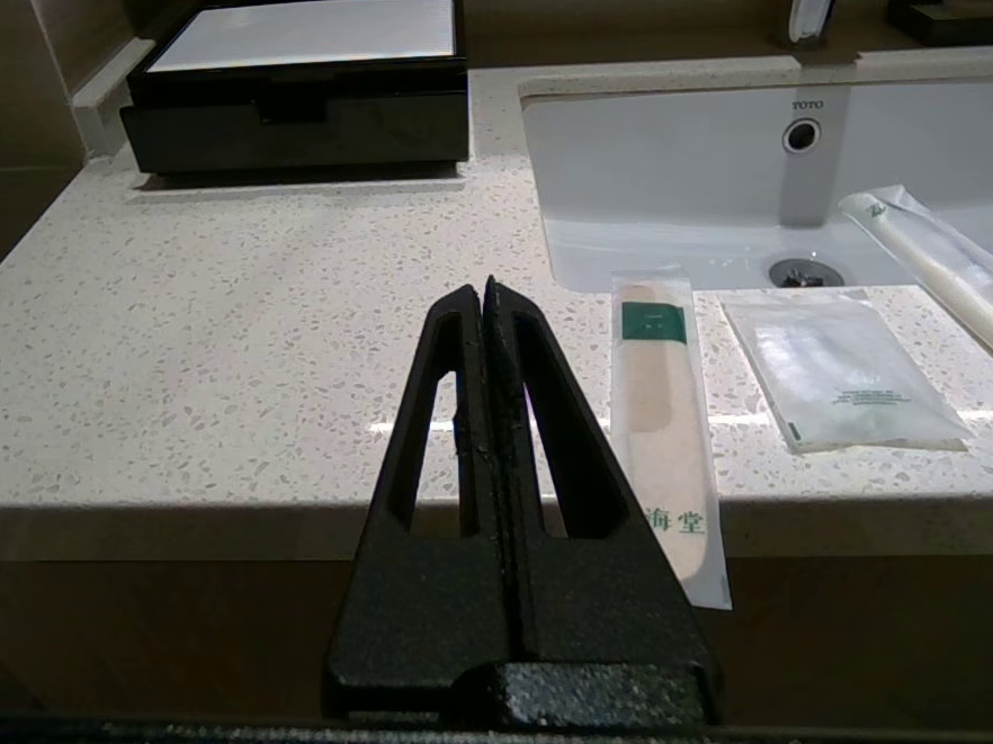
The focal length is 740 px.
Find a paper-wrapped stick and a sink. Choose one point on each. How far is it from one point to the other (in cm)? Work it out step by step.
Paper-wrapped stick: pixel (663, 418), depth ≈ 30.3 cm
Sink: pixel (828, 159), depth ≈ 62.4 cm
Gap in the image plane ≈ 31.1 cm
Depth gap = 62.4 - 30.3 = 32.1 cm
Total distance = √(gap in the image plane² + depth gap²) = √(31.1² + 32.1²) = 44.7 cm
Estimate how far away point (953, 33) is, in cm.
60.4
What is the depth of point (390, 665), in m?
0.071
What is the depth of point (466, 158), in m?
0.484
